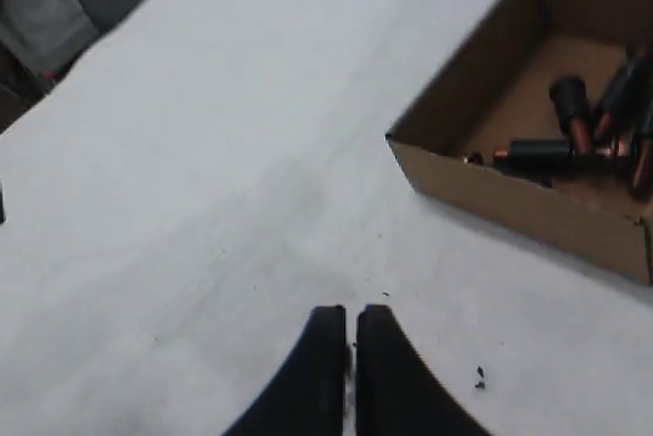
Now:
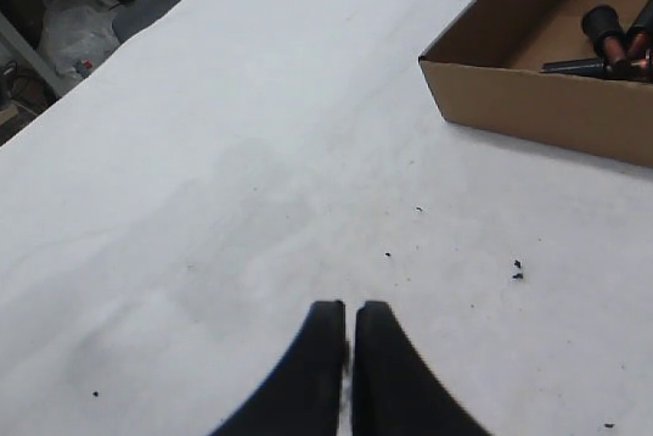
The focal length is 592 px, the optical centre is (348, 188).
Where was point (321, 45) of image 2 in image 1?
[290, 77]
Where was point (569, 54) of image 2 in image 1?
[536, 126]
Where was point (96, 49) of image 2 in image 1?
[62, 14]
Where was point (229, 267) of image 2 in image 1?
[198, 339]
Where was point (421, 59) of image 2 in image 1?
[388, 136]
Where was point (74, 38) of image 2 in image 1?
[38, 2]
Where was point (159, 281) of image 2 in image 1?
[129, 348]
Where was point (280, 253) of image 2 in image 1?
[249, 329]
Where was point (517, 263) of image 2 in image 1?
[479, 370]
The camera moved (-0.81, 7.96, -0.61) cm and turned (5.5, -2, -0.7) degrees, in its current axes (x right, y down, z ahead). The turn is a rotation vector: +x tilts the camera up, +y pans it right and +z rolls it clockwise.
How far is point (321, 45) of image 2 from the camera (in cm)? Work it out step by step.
In image 1: (290, 77)
Lens distortion: small
Without the rotation = (290, 77) rotated by (-5.5, 2, 0.7) degrees = (312, 135)
Parallax in y = 135 - 45 = 90 px
Pixels from centre = 135 - 188 = -53 px
Depth = (focal length * move down - pixels from centre * move ahead) / parallax = (592 * 7.96 - (-53) * (-0.61)) / 90 = (4712.32 - 32.33) / 90 = 4679.99 / 90 = 52.0 cm
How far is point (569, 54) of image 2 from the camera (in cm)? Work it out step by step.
In image 1: (536, 126)
Lens distortion: small
Without the rotation = (536, 126) rotated by (-5.5, 2, 0.7) degrees = (558, 185)
Parallax in y = 185 - 54 = 131 px
Pixels from centre = 185 - 188 = -3 px
Depth = (focal length * move down - pixels from centre * move ahead) / parallax = (592 * 7.96 - (-3) * (-0.61)) / 131 = (4712.32 - 1.83) / 131 = 4710.49 / 131 = 36.0 cm
